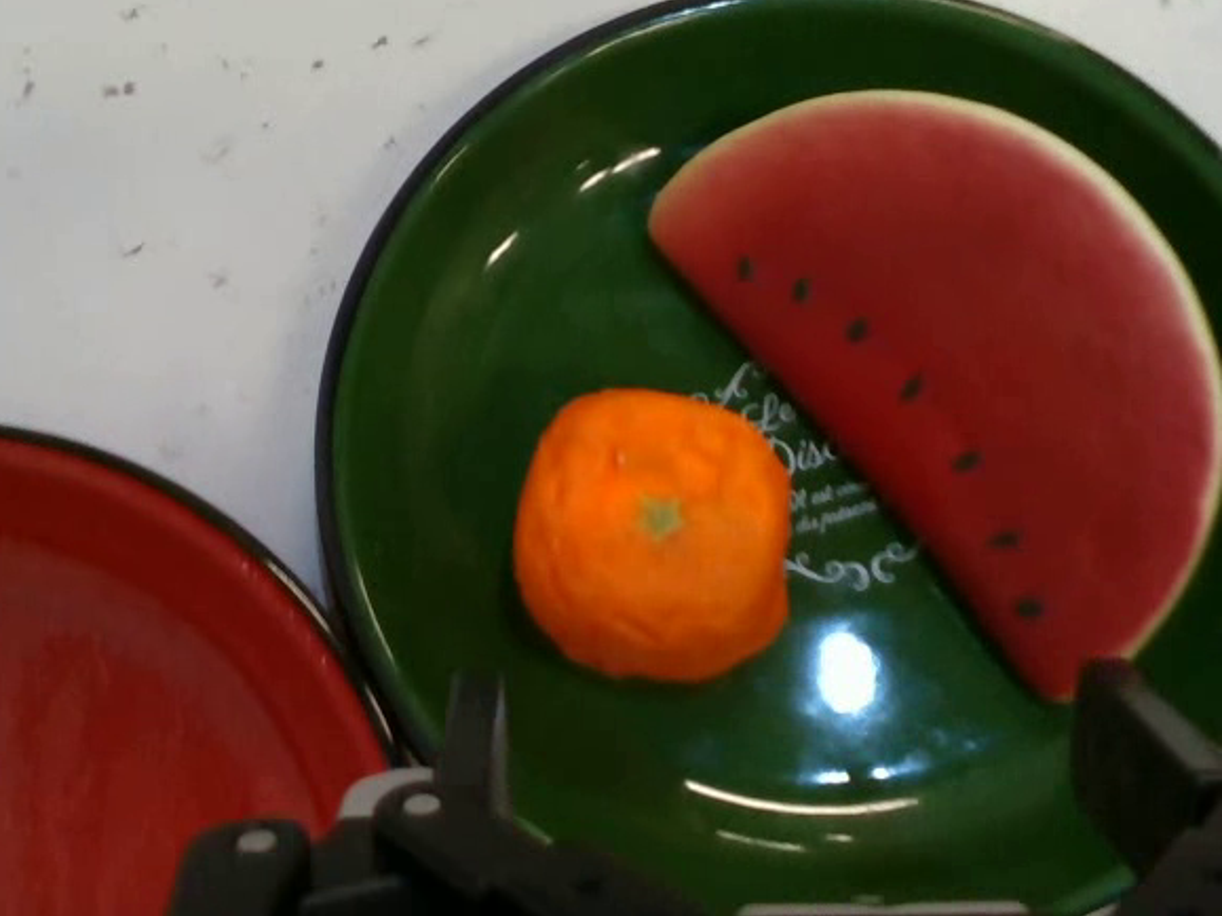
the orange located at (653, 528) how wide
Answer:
approximately 5.6 centimetres
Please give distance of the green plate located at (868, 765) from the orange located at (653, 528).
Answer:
approximately 7.8 centimetres
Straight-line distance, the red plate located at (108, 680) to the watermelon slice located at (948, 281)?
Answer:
approximately 20.7 centimetres
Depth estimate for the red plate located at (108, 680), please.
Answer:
approximately 29.2 centimetres
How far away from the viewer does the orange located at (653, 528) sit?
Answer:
approximately 25.5 centimetres
